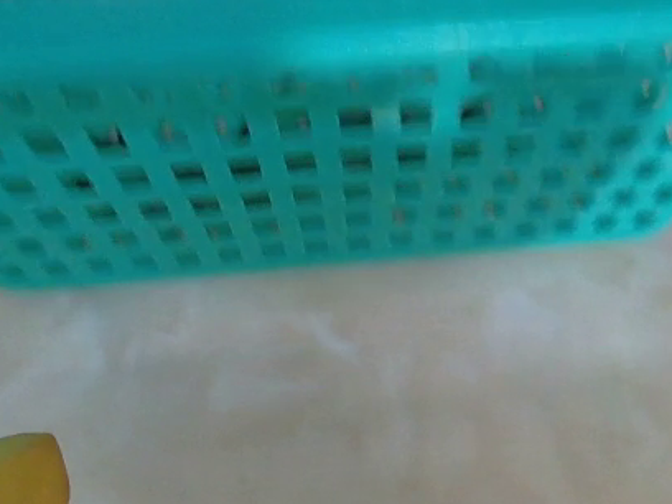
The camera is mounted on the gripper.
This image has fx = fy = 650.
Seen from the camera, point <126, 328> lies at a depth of 0.176 meters.
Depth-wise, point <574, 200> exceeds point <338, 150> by 0.031 meters.
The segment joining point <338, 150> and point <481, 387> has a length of 0.074 meters.
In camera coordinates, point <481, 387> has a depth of 0.159 meters.
